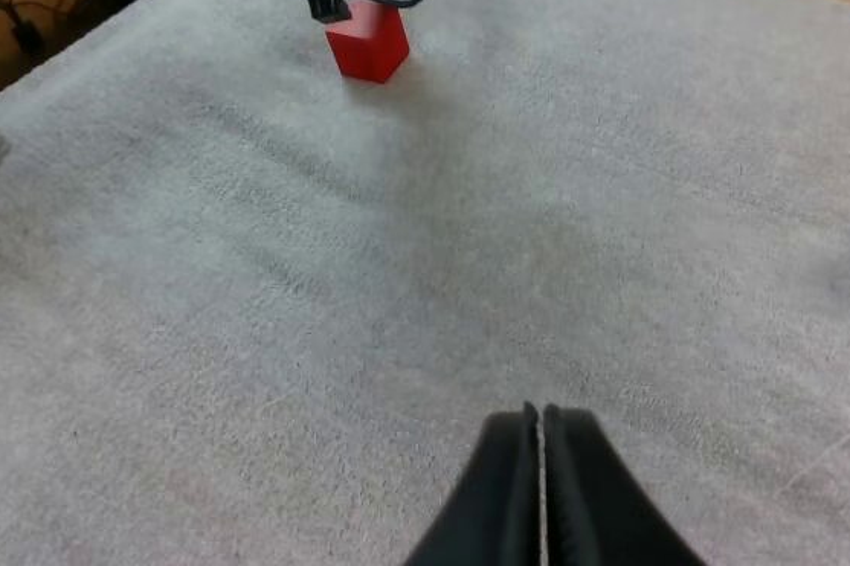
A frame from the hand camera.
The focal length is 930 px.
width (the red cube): 53 millimetres.
